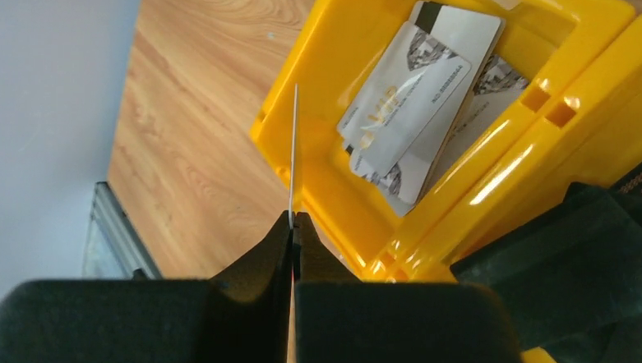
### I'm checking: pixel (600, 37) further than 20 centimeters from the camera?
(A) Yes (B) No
B

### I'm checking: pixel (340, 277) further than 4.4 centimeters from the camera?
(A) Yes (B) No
A

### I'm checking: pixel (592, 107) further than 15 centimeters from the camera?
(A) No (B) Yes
A

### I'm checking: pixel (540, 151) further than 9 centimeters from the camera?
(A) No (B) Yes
B

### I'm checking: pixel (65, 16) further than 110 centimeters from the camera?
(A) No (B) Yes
A

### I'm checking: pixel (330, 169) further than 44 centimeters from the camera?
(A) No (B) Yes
A

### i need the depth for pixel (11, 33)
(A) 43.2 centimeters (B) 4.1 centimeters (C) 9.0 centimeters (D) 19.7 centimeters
A

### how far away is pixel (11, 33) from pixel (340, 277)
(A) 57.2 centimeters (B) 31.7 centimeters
A

